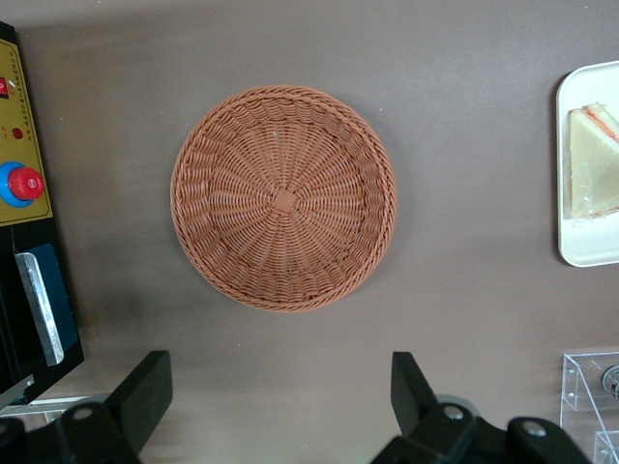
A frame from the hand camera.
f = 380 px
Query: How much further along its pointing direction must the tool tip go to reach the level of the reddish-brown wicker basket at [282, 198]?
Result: ~36.7 cm
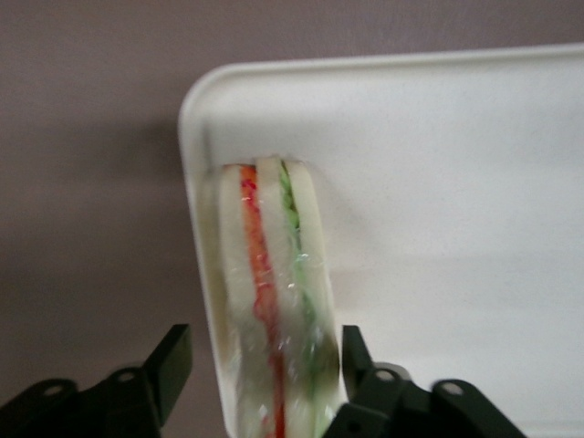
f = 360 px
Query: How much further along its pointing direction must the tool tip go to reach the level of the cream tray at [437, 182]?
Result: ~4.9 cm
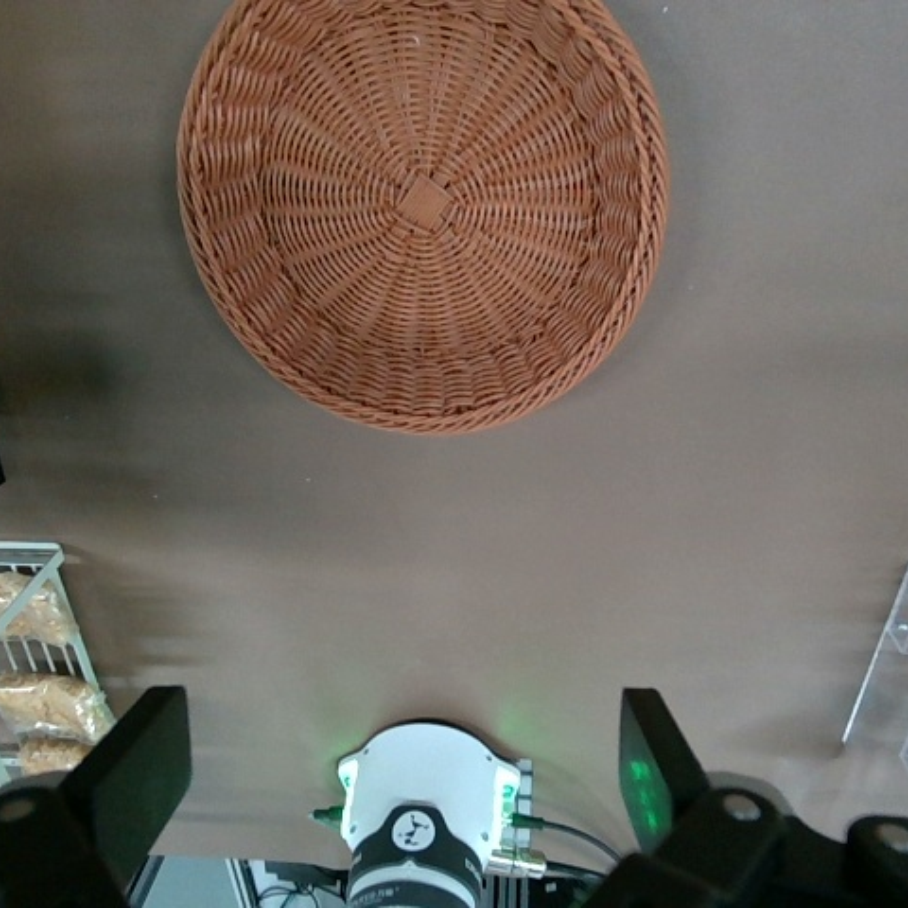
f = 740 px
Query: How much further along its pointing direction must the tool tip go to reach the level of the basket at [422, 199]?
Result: ~34.0 cm
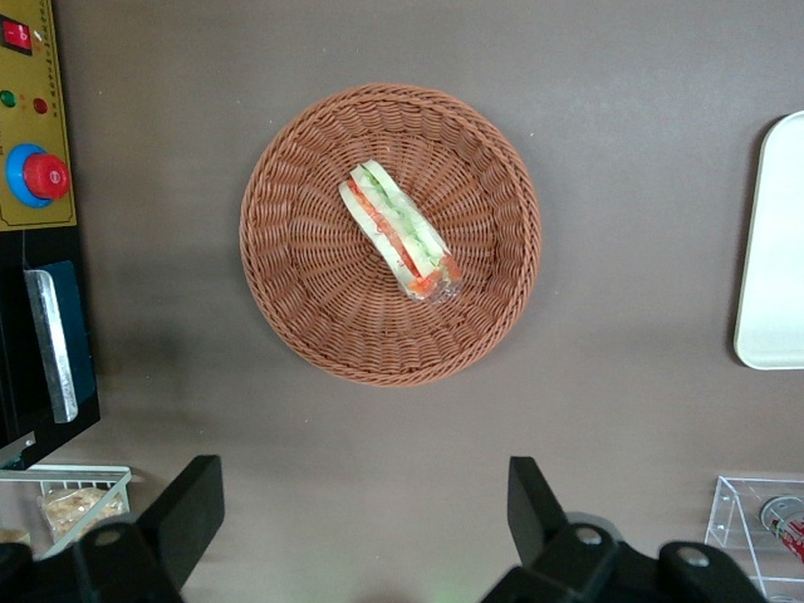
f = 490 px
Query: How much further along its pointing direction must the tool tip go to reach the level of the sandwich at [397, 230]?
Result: ~27.8 cm
